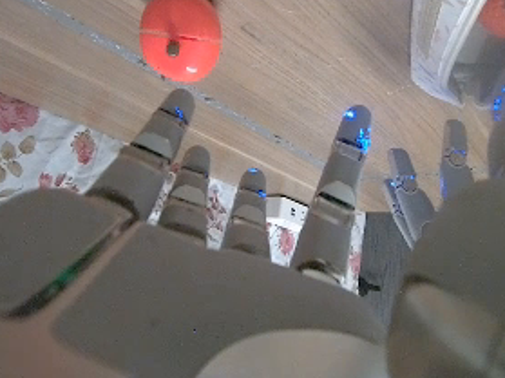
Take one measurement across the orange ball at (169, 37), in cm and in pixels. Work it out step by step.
Physical size ≈ 5.4 cm
Opposite edges: (140, 37), (221, 37)
Apparent size = 221 − 140 = 81 px
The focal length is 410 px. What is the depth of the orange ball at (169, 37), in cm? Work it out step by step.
Depth = focal length × physical size ÷ apparent size = 410 × 5.4 ÷ 81 = 27.3 cm
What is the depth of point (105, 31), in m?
0.35
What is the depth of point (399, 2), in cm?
27.0
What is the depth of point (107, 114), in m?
0.55
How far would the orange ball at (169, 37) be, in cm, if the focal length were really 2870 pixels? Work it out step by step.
Depth = focal length × physical size ÷ apparent size = 2870 × 5.4 ÷ 81 = 191.3 cm
